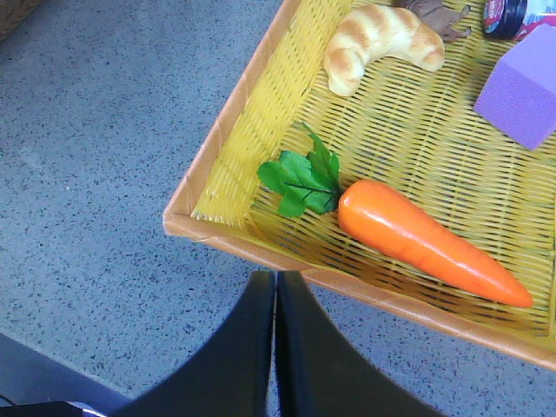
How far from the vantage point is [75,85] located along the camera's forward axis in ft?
1.234

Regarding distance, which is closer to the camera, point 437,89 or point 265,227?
point 265,227

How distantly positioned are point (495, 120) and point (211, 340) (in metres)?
0.353

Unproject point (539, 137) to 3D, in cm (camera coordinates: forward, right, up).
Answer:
(33.7, 20.7, 4.7)

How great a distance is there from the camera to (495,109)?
0.352 m

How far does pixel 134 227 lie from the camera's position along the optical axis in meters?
0.321

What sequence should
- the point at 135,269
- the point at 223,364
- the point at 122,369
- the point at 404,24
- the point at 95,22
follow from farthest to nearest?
the point at 95,22 → the point at 404,24 → the point at 135,269 → the point at 122,369 → the point at 223,364

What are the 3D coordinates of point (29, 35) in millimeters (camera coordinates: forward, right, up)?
(398, -227, 151)

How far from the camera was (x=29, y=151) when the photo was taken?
13.65 inches

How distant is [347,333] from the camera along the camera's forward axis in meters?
0.289

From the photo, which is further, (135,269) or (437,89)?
(437,89)

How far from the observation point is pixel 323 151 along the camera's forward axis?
0.308 meters

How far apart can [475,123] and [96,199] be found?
12.41 inches

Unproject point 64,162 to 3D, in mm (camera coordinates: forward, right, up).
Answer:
(344, -168, 28)

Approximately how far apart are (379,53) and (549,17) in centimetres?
15.2

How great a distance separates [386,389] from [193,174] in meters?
0.204

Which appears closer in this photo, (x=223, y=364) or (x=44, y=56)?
(x=223, y=364)

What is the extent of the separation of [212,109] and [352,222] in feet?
0.541

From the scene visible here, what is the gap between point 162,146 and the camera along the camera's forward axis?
1.160 ft

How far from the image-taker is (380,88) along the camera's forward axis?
1.231 ft

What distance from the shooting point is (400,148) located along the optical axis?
349mm

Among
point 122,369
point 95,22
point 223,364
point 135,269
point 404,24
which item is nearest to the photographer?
point 223,364

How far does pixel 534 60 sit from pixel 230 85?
241mm
